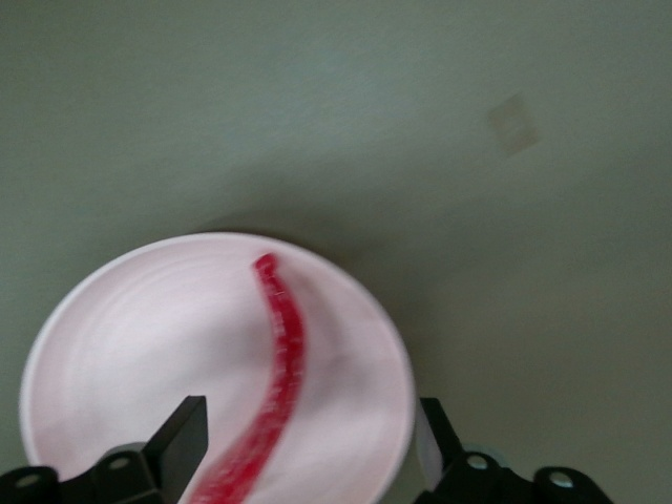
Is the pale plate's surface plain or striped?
Plain
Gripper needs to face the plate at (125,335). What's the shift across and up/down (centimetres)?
left: 10.5 cm, up: 1.5 cm
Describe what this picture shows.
A long, curved red object that looks like a chili lies on a pale pinkish plate on a grey-green surface, with black gripper parts at the bottom edge.
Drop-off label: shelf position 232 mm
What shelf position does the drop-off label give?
232 mm
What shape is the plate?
Round
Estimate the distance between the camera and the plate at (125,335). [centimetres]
~21.9 cm
